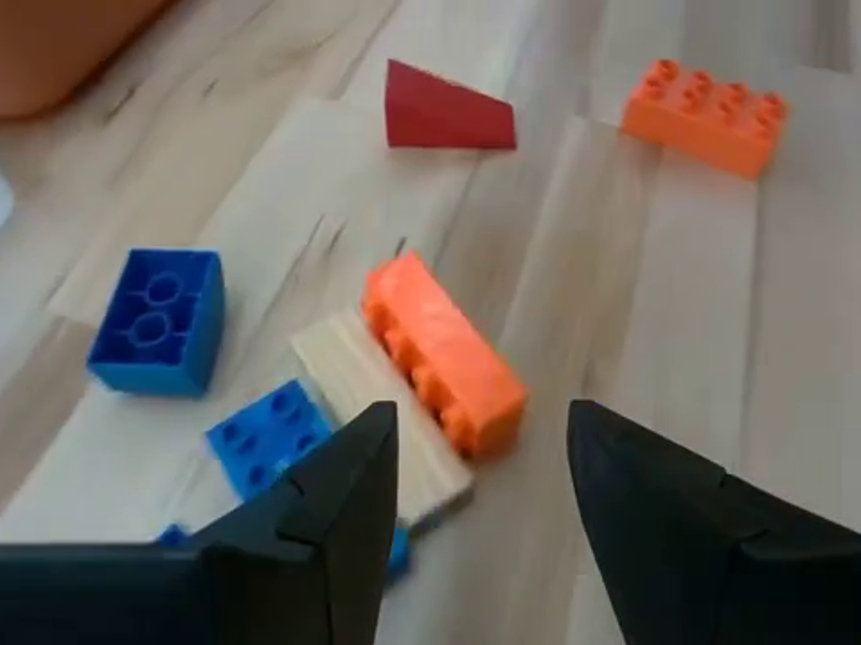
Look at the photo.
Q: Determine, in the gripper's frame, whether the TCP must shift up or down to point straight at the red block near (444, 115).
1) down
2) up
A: 2
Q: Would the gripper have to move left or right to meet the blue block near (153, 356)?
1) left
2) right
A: 1
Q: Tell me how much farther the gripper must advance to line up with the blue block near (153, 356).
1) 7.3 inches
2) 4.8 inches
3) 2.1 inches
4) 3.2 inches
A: 4
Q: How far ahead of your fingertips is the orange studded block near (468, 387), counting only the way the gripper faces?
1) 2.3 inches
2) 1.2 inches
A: 1
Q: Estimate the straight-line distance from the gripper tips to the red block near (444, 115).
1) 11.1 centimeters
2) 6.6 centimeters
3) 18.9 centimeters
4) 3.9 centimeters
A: 3
